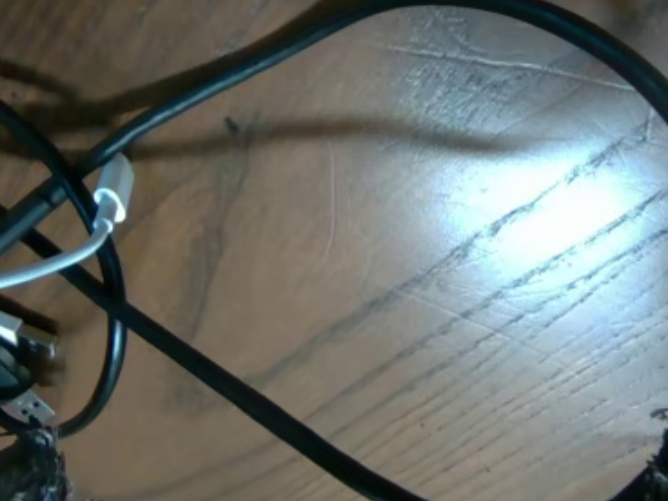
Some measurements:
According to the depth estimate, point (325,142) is 15 cm from the camera.
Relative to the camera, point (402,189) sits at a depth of 15 cm.
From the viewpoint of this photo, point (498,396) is 18 cm away.
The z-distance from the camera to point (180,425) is 22 cm.
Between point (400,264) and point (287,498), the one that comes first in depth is point (400,264).
